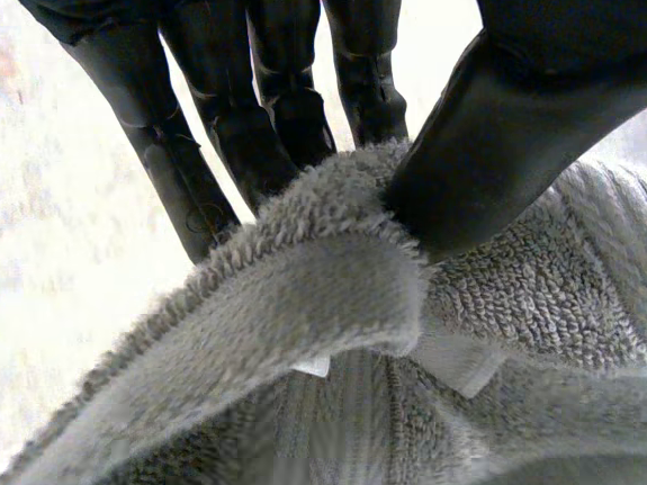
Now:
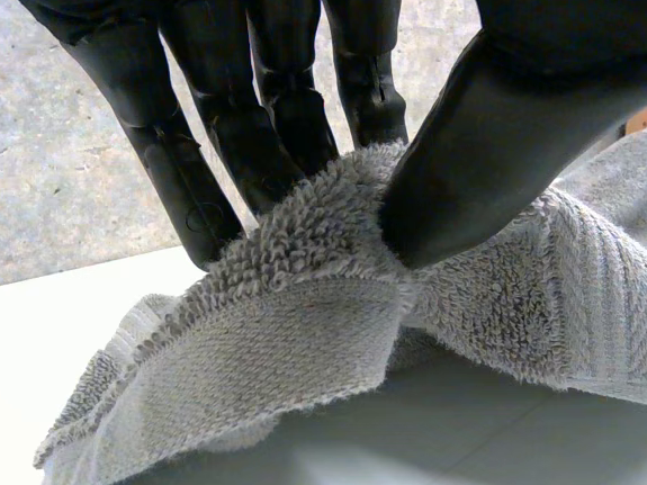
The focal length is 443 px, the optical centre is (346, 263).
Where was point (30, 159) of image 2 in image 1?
[124, 283]
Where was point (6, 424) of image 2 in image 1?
out of view
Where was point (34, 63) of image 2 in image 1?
[115, 197]
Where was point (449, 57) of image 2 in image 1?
hidden
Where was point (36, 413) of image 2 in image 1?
out of view
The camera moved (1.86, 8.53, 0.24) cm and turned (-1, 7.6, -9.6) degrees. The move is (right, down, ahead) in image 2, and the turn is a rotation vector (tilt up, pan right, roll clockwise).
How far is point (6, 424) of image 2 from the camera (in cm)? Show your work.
Match in image 1: out of view, so can't triangulate
Depth by eye: about 27.2 cm
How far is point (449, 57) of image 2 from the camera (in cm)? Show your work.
Match in image 1: hidden, so can't triangulate
Depth by eye: about 86.1 cm
